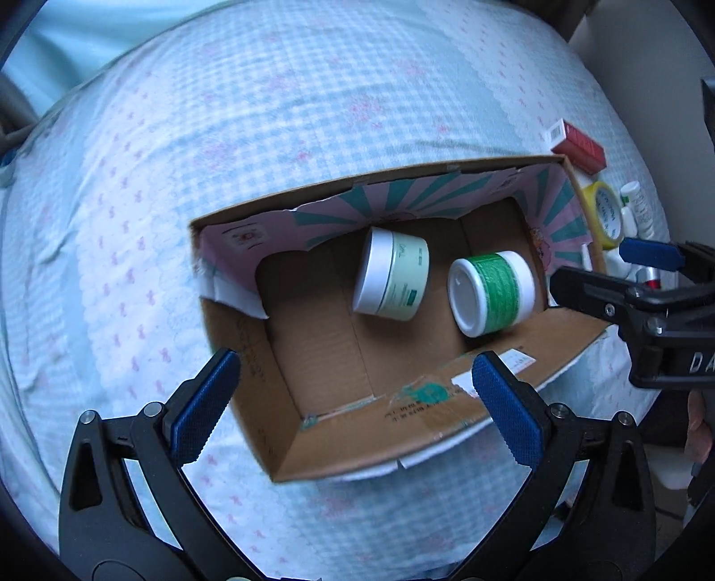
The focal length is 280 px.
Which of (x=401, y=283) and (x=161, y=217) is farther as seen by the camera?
(x=161, y=217)

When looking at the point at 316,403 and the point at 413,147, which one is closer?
the point at 316,403

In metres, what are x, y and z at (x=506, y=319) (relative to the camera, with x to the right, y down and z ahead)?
(0.135, 0.038, 0.221)

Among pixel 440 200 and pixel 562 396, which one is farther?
pixel 562 396

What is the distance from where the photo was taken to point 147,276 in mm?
258

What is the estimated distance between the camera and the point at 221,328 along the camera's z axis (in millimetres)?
176

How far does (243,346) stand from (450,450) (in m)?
0.267

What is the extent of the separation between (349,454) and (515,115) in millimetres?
523

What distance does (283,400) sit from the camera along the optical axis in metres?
0.233

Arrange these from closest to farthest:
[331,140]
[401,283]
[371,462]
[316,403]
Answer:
1. [371,462]
2. [401,283]
3. [316,403]
4. [331,140]

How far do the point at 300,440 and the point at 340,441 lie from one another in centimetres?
4.2

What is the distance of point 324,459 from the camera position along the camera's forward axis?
0.166 meters

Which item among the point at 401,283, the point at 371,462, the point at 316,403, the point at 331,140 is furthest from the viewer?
the point at 331,140

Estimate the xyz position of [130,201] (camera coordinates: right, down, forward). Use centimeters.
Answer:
(-30.9, -10.4, 26.4)

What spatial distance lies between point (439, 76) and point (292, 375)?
478mm

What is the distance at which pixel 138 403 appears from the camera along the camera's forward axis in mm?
234

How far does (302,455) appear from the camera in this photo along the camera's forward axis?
178 millimetres

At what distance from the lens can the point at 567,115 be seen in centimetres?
37.7

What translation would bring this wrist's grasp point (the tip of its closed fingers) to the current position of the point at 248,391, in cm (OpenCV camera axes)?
(-8.2, 5.0, 4.9)

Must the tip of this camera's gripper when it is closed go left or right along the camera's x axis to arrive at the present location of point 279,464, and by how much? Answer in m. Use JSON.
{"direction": "left", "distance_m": 0.059}

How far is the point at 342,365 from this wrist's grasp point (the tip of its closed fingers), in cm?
14.8

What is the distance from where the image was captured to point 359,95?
318 mm

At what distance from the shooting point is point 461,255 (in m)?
0.294

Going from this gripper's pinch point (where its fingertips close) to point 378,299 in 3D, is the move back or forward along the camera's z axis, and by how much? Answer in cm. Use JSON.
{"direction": "forward", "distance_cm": 8.3}

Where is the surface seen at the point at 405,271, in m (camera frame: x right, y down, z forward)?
(0.037, -0.005, 0.211)

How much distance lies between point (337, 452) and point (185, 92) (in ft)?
1.662

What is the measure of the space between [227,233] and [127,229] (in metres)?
0.219
